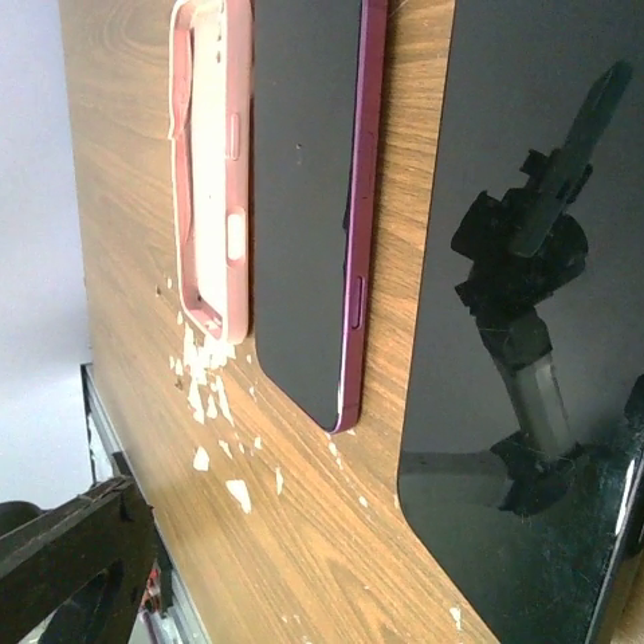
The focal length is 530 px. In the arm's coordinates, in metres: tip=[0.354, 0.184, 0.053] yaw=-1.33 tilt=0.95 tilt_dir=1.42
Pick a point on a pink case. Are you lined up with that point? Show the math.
Pink case: pixel (211, 30)
Going straight down, the gripper lands at: (510, 461)
Error right in the image ≈ -0.173 m
Error up in the image ≈ 0.141 m
Image right, in the arm's axes = (cos(yaw), sin(yaw)) = (cos(-1.33), sin(-1.33)) = (0.238, -0.971)
Image up, in the arm's axes = (-sin(yaw), cos(yaw)) = (0.971, 0.238)
Move = error right * image right + error up * image up = -0.173 * (0.238, -0.971) + 0.141 * (0.971, 0.238) = (0.096, 0.202) m
New position = tip + move = (0.354, 0.184) + (0.096, 0.202) = (0.450, 0.386) m
Length of the move = sqrt(0.096^2 + 0.202^2) = 0.224 m
Lined up (within 0.02 m)? 0.224 >= 0.02, so no
